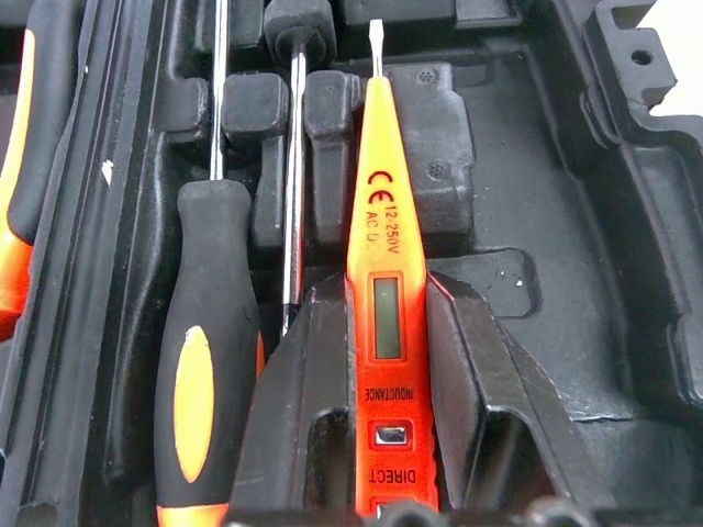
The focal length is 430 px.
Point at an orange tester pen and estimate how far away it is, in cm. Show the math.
Location: (380, 236)
Edge pixels: (346, 270), (425, 266)
Apparent size = √((425 - 346)² + (270 - 266)²) = 79 px
Actual size ≈ 1.6 cm
Depth = focal length · actual size / apparent size = 430 · 1.6 / 79 = 8.7 cm
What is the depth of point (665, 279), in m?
0.092
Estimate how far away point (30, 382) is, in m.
0.085
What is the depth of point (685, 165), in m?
0.099
